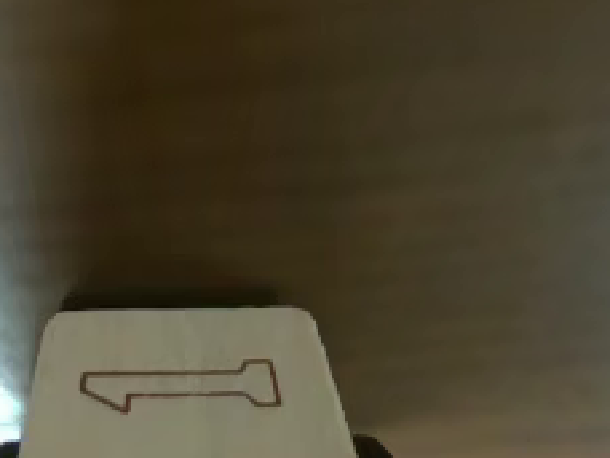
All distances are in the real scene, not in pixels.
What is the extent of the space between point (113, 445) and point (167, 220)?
26 mm

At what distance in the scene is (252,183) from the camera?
93 millimetres

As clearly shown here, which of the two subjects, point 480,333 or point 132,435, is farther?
point 480,333

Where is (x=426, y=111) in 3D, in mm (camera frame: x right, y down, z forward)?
(12, -13, 94)

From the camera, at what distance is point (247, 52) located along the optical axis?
0.289ft

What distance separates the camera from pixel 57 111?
8.6 cm

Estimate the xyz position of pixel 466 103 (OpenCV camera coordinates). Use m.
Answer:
(0.017, -0.013, 0.095)

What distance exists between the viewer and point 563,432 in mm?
113

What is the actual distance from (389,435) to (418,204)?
0.097 ft

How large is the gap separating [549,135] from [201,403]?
0.047 metres

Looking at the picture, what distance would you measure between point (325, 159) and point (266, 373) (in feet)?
0.077

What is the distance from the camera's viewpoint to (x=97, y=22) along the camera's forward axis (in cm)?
8.4

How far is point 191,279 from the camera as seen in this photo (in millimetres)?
96

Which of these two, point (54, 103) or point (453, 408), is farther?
point (453, 408)

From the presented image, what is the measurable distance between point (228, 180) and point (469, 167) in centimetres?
2.6

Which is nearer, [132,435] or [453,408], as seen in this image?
[132,435]

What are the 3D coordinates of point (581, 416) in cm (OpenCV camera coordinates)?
(3.3, 2.3, 11.2)

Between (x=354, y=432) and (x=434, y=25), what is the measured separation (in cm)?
4.9

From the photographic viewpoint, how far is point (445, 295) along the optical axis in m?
0.103

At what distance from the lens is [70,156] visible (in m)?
0.088

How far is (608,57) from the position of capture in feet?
0.314
